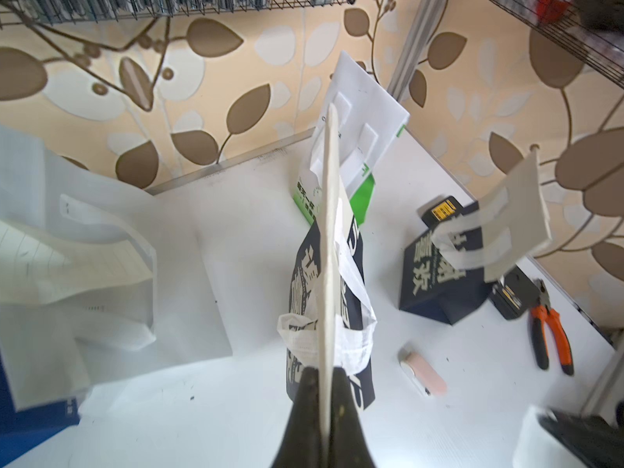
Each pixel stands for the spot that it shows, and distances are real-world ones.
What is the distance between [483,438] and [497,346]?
14.0 cm

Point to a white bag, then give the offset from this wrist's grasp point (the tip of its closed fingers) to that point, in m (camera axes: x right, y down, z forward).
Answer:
[72, 250], offset (-0.224, -0.036, 0.156)

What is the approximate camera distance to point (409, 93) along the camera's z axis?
2.338ft

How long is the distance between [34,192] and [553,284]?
83.3 cm

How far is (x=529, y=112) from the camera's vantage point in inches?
19.78

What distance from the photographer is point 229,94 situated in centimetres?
47.8

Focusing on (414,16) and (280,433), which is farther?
(414,16)

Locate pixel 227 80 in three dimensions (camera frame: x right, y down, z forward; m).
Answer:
(-0.143, -0.247, 0.455)

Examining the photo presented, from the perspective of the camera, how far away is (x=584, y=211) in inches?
19.24

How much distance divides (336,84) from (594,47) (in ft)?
1.148

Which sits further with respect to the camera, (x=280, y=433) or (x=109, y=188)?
(x=280, y=433)

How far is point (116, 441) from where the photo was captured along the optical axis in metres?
0.338

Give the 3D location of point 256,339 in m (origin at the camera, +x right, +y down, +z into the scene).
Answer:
(-0.084, 0.152, 0.407)

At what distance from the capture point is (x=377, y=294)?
1.519 ft

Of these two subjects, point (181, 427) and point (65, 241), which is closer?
point (65, 241)

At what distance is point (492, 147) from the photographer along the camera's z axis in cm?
58.5

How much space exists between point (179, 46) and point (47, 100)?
0.578 feet

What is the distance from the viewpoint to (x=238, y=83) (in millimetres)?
471
